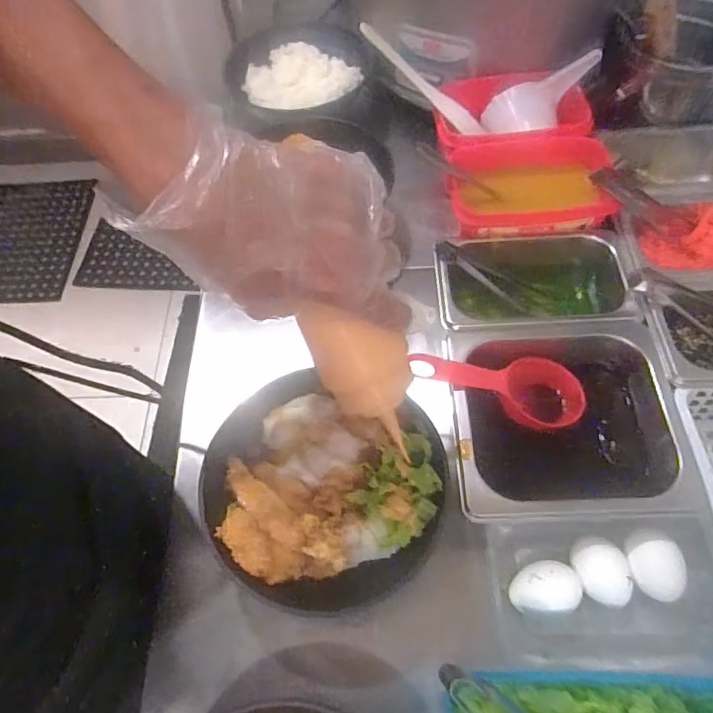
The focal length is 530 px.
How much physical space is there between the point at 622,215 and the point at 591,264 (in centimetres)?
5.2

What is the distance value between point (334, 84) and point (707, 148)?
1.476 feet

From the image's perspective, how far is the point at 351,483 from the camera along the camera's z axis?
1.336ft

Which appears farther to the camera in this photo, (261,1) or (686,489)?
(261,1)

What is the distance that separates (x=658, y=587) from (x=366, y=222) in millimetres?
342

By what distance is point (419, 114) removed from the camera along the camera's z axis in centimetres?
68.9

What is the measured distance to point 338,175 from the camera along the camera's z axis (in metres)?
0.28

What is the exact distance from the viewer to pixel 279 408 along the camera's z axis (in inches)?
17.24

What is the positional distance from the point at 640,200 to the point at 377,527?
407mm

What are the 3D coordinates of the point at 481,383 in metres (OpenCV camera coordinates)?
(0.102, 0.022, 0.433)

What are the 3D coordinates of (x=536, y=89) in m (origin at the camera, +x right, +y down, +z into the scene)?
(0.197, -0.293, 0.579)

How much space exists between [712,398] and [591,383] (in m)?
0.09

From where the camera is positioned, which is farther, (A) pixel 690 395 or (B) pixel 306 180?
(A) pixel 690 395

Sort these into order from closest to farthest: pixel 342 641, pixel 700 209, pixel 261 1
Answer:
pixel 342 641, pixel 700 209, pixel 261 1

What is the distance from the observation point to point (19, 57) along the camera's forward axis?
0.26 metres

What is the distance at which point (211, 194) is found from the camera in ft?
0.80

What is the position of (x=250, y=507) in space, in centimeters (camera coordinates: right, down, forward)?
(-7.9, 11.2, 39.3)

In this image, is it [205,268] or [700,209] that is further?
[700,209]

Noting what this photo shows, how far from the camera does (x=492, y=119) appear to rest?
0.60m

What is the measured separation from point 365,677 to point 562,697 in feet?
0.48

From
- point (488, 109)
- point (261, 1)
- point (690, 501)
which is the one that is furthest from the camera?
point (261, 1)

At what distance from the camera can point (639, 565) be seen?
15.56 inches

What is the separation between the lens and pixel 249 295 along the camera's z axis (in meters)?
0.30
